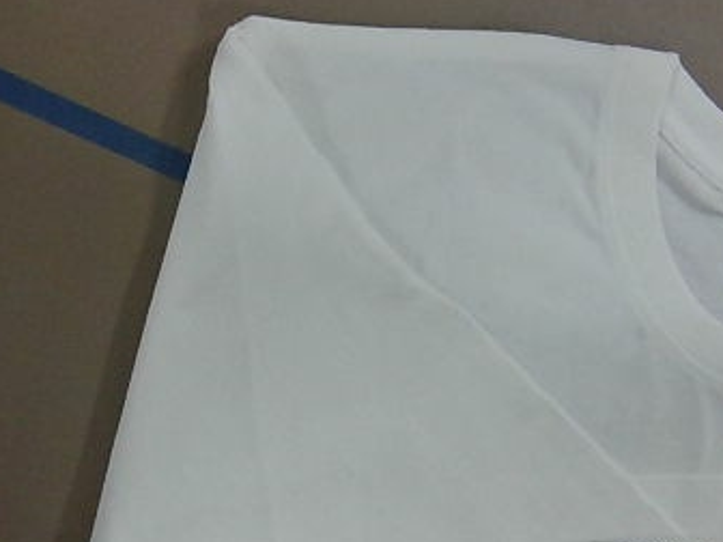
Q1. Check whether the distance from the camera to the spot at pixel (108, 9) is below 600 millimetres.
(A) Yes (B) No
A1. A

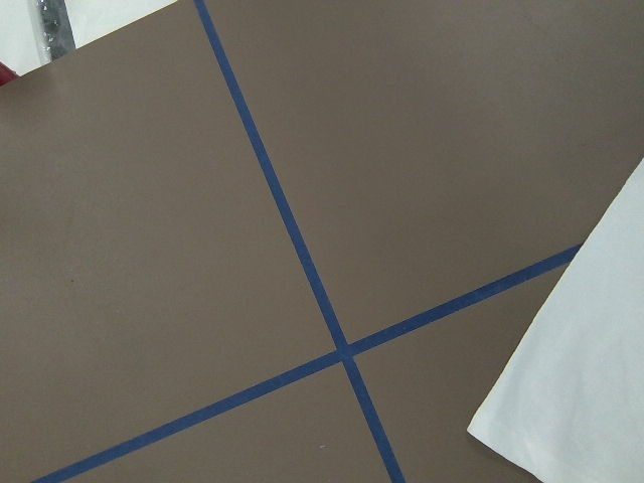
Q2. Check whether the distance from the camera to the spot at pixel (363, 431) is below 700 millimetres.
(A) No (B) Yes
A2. B

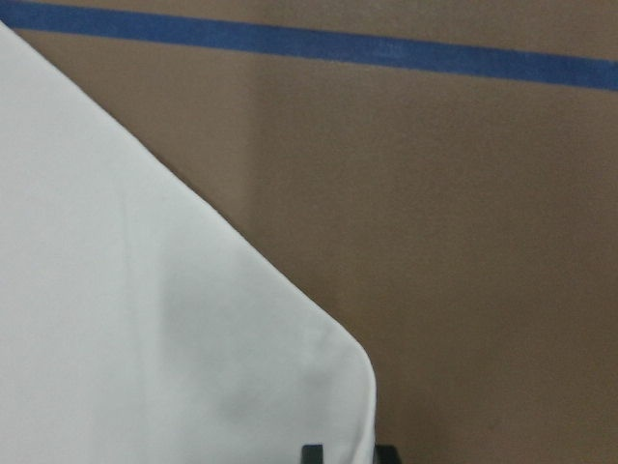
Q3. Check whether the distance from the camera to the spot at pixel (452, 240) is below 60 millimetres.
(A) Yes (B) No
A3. B

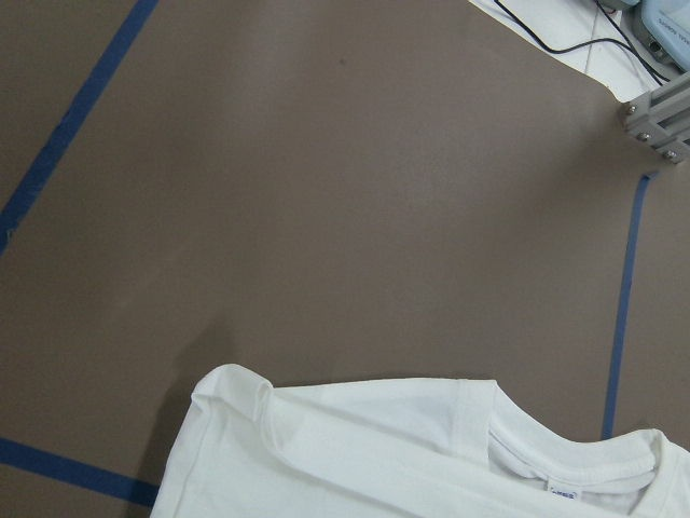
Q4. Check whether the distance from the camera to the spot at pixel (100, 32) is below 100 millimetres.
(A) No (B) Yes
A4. A

